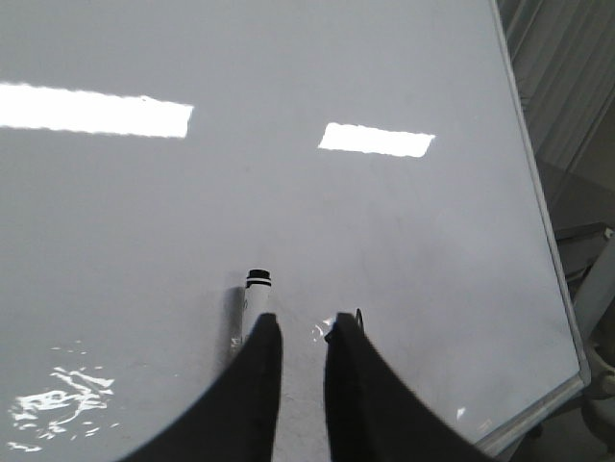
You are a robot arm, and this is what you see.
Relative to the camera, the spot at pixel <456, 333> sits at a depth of 0.46 m.
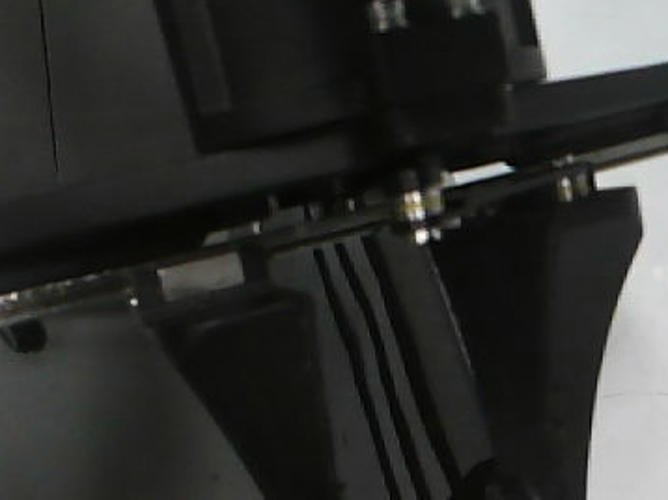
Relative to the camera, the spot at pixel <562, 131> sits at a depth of 0.15 m.
